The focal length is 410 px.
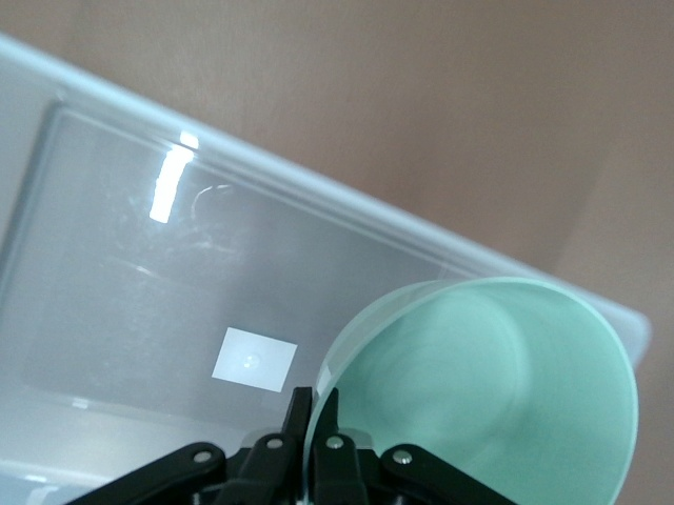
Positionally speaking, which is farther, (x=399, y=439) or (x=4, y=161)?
(x=4, y=161)

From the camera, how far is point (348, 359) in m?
0.135

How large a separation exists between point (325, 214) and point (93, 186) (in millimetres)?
131

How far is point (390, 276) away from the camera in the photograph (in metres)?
0.269

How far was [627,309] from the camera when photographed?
0.317 m

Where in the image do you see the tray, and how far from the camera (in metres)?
[137,263], 0.236 metres

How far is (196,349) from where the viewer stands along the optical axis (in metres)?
0.252

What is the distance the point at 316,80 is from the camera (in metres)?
0.238

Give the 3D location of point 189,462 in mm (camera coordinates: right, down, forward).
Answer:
(-40, 54, 106)

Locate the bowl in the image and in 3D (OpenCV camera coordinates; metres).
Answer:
(495, 390), at (0.069, 0.060, 0.181)

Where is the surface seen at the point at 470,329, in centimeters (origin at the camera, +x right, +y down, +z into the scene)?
(5.5, 3.1, 17.3)

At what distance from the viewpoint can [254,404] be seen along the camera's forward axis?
26.6 cm

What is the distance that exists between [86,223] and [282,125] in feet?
0.404

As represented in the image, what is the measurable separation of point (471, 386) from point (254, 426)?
15.5 cm

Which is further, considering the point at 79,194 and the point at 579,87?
the point at 579,87

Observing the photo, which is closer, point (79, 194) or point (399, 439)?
point (399, 439)

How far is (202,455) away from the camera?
10.9 cm

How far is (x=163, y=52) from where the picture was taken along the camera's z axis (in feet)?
0.718

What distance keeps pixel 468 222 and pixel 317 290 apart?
0.111m
